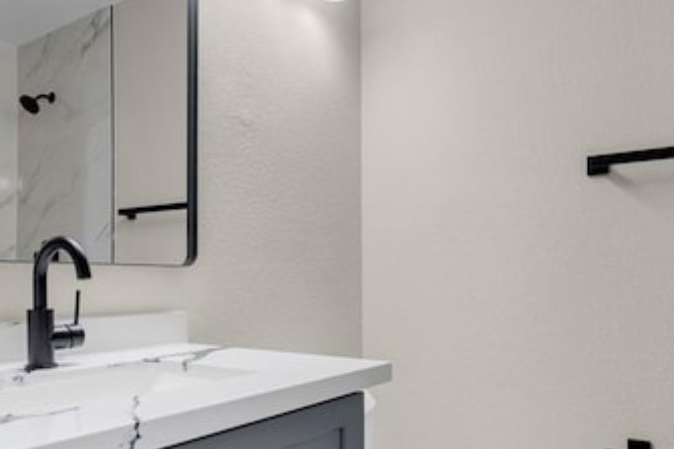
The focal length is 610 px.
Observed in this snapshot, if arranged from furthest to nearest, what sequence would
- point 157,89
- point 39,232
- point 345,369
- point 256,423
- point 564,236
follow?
point 564,236, point 157,89, point 39,232, point 345,369, point 256,423

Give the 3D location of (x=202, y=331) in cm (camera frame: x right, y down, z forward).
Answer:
(-35, 28, 157)

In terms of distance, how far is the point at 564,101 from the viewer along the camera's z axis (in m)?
1.85

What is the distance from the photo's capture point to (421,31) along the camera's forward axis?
214 centimetres

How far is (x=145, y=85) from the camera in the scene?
1.50m

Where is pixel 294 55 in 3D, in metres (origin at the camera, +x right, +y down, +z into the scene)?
(-0.13, -0.51, 1.95)

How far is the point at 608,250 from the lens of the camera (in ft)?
5.73

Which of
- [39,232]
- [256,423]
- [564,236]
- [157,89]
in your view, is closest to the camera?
[256,423]

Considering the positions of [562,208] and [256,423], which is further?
[562,208]

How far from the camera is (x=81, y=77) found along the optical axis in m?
1.36

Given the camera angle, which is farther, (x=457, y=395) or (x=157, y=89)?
(x=457, y=395)

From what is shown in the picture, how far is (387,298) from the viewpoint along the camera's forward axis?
2.13m

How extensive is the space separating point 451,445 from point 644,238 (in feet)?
2.81

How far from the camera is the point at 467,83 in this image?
6.65 ft

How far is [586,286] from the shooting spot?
177cm

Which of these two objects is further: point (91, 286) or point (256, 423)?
point (91, 286)

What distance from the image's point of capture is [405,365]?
6.79ft

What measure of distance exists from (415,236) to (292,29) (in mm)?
768

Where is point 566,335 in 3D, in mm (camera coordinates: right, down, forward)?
(664, 326, 1785)

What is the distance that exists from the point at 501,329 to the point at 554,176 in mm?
482

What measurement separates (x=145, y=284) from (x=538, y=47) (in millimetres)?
1329

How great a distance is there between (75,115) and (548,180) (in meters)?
1.30

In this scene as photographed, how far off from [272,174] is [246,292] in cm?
37
